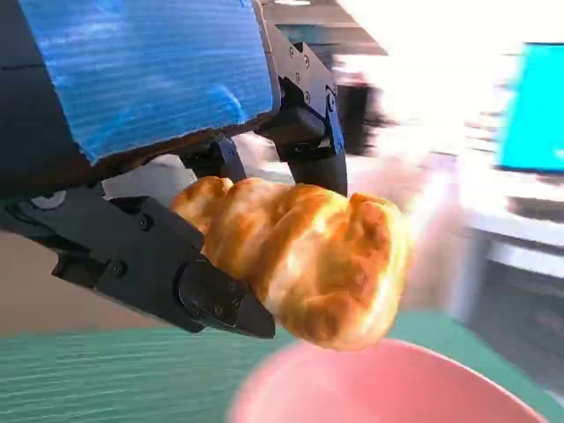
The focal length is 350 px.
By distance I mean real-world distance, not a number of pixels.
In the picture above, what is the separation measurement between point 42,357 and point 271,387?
0.829 feet

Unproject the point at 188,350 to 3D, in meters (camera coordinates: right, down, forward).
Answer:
(-0.100, 0.147, 0.371)

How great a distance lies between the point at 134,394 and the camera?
30.8cm

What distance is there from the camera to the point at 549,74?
86.9cm

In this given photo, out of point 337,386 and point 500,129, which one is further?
point 500,129

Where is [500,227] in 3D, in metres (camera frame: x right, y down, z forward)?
(0.554, 0.036, 0.866)

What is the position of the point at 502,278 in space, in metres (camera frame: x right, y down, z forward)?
(0.585, 0.170, 0.903)

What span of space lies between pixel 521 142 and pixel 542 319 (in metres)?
0.468

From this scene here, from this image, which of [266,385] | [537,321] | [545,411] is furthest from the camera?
[537,321]

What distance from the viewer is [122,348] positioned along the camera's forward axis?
0.361 m

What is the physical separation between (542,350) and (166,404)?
1.019 m

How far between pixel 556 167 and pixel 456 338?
0.741 m

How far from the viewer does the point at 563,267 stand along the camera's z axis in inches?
32.77

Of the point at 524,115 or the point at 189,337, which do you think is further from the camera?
the point at 524,115

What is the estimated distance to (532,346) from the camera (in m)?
0.915

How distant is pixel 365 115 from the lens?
1614 millimetres

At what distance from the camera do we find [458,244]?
94.3cm

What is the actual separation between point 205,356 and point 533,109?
3.287ft

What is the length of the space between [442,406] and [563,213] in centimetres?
88.8

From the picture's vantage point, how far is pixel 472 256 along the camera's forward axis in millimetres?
927

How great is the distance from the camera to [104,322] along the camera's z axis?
1.330ft

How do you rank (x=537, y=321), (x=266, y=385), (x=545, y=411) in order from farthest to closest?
(x=537, y=321) > (x=545, y=411) > (x=266, y=385)

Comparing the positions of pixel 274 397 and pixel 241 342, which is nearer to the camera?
pixel 274 397
